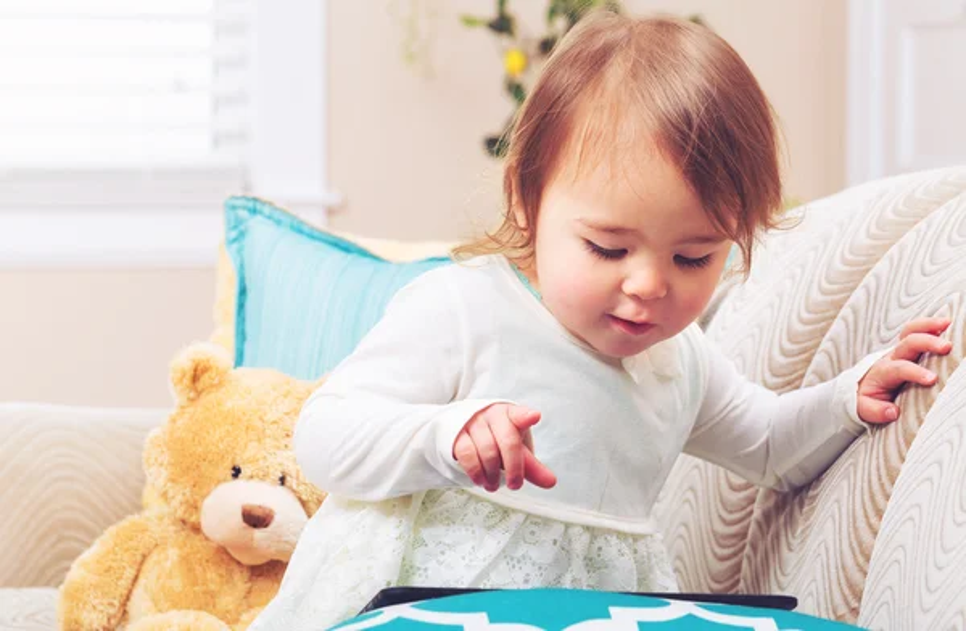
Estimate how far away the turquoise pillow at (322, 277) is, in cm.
170.4
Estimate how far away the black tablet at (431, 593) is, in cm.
113.3
